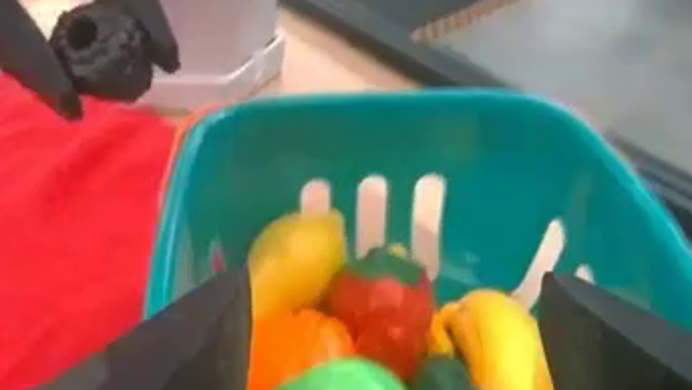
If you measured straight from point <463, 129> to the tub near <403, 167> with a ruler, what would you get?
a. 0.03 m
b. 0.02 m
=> a. 0.03 m
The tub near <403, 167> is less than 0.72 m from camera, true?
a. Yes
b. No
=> a. Yes
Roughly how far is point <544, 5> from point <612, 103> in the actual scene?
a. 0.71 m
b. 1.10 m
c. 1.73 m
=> a. 0.71 m
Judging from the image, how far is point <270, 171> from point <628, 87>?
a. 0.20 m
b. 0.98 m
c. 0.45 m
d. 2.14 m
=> d. 2.14 m
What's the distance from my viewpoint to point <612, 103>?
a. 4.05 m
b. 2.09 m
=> b. 2.09 m
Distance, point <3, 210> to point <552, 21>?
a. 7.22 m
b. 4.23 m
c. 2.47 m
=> c. 2.47 m
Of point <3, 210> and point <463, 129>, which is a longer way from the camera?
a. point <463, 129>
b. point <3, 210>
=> b. point <3, 210>
